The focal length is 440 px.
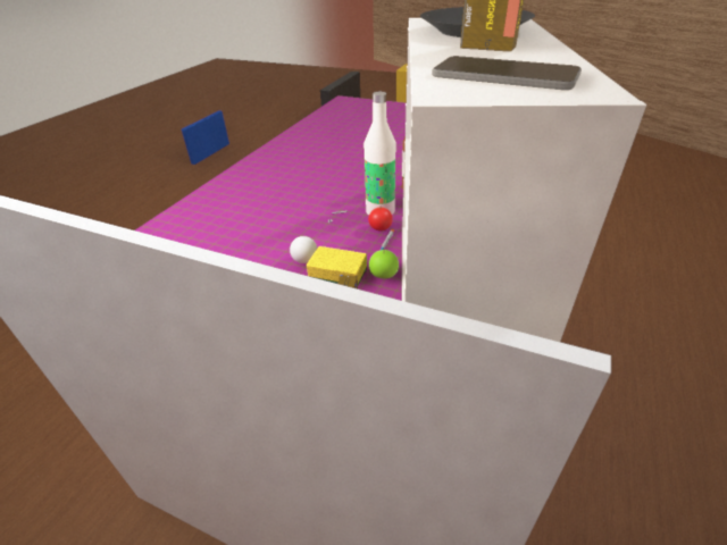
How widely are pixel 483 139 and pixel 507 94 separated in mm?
53

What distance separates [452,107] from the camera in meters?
0.411

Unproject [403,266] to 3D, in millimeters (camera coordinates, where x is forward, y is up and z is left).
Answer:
(955, 14, -88)

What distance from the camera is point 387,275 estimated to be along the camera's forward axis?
2.990 ft

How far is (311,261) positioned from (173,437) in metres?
0.460

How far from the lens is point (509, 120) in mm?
415

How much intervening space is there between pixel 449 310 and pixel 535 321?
0.115 metres

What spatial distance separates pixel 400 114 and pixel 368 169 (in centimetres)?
80.2

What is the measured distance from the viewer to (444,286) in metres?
0.548

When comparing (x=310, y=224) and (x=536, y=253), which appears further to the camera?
(x=310, y=224)

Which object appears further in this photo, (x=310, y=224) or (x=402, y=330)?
(x=310, y=224)

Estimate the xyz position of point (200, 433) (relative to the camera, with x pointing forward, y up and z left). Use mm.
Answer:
(816, -301, 305)

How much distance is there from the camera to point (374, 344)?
45.4 centimetres

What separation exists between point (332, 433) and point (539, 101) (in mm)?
480

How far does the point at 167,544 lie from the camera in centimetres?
126.8

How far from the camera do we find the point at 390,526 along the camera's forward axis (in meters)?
0.714

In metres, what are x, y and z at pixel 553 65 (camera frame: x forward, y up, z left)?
(0.485, 0.231, -0.212)

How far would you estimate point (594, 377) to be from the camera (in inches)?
14.29

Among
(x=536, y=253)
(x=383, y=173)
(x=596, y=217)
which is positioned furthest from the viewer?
(x=383, y=173)

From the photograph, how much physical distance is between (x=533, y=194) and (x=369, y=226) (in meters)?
0.665

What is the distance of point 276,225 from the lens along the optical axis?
1.122 metres

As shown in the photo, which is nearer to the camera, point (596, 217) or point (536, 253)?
point (596, 217)

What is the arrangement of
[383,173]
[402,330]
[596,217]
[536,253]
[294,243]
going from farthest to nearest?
[383,173]
[294,243]
[536,253]
[596,217]
[402,330]
